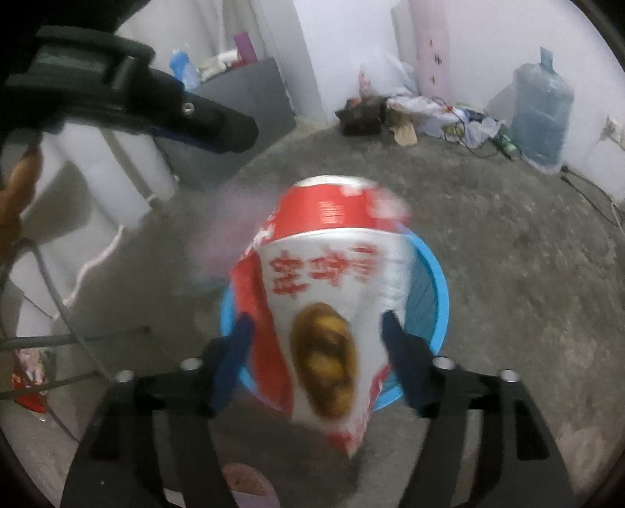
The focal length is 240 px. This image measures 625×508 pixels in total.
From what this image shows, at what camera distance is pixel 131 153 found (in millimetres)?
759

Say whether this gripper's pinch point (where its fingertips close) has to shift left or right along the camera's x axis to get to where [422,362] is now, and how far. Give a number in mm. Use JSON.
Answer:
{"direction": "right", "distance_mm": 39}

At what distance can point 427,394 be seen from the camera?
2.66 inches

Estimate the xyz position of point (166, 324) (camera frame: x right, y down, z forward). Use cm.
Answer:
(-41.8, 18.1, 55.0)

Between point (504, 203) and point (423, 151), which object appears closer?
point (504, 203)

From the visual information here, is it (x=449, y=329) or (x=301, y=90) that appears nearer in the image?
(x=449, y=329)

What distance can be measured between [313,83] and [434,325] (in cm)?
108.2

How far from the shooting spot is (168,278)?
0.653m

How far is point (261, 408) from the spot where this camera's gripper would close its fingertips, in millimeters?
378

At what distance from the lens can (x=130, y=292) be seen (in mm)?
666

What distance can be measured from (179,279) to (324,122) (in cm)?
93.3

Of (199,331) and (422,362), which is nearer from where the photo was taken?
(422,362)

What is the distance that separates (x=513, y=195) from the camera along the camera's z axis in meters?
0.547

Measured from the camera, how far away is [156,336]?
0.534 m

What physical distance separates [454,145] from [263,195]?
736mm

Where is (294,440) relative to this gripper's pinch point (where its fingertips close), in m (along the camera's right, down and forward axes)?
(-0.044, 0.289, 0.211)

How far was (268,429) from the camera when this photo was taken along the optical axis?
0.362 m

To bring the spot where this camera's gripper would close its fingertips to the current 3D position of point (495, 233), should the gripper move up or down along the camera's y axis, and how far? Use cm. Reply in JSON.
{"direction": "up", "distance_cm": 10.1}

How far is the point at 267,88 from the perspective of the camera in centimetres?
84.0

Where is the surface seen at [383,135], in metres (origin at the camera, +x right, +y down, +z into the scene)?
(0.264, -0.502, 0.866)

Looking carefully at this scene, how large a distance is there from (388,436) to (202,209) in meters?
0.902

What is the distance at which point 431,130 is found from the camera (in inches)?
30.74

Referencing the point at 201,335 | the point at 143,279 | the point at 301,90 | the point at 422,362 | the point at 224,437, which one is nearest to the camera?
the point at 422,362

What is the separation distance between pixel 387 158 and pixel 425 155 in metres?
0.138

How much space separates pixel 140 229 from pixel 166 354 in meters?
0.721

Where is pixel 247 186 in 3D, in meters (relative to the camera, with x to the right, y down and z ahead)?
(-0.266, -0.270, 0.843)

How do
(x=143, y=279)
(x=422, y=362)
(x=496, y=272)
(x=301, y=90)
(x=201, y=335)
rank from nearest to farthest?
(x=422, y=362), (x=496, y=272), (x=201, y=335), (x=143, y=279), (x=301, y=90)
